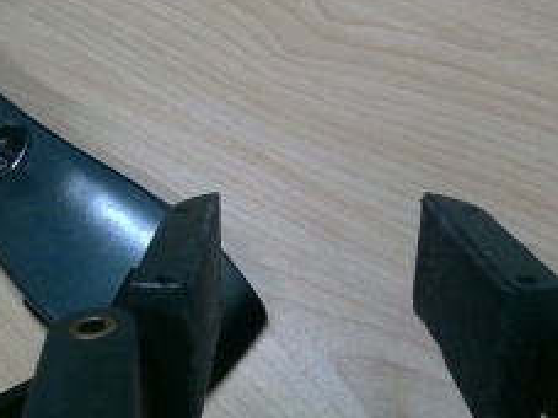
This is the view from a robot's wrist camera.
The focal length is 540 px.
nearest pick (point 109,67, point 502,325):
point 502,325
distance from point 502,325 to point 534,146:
12.9 cm
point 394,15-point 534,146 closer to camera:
point 534,146
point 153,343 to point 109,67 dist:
17.6 cm
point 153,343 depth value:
7.4 cm
